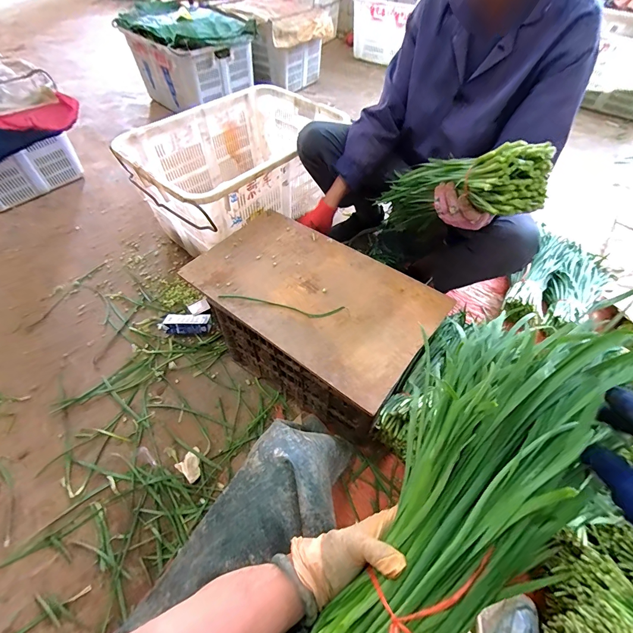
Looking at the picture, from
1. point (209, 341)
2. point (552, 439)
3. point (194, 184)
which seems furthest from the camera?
point (194, 184)

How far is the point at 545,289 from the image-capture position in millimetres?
1085

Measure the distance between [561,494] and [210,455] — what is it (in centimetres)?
76.5

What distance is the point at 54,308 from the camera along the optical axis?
3.547 feet

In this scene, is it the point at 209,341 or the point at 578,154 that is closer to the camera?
the point at 209,341

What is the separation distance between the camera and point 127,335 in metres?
1.030

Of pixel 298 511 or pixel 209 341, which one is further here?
pixel 209 341

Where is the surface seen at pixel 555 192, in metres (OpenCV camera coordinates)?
(1.065, -0.552, 1.473)

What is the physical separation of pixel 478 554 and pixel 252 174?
94.9 centimetres

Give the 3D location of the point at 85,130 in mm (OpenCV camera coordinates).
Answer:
(-1317, -1062, 1892)

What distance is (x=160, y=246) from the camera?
4.139ft

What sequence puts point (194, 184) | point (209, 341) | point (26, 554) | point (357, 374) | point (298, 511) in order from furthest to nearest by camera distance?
point (194, 184), point (209, 341), point (26, 554), point (357, 374), point (298, 511)

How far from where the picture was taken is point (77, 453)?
817mm

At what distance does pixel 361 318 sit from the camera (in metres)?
0.711

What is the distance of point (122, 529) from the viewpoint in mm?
729

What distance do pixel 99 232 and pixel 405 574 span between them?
1496 mm

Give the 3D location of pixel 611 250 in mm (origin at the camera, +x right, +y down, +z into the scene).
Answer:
(1154, -259, 1294)

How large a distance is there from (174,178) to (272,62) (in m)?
1.364

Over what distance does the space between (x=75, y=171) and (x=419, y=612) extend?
184.7cm

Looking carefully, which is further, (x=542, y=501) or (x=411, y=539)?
(x=411, y=539)

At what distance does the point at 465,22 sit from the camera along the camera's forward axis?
2.491 feet

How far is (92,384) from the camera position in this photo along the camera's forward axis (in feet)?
3.066

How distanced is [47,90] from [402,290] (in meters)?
1.456
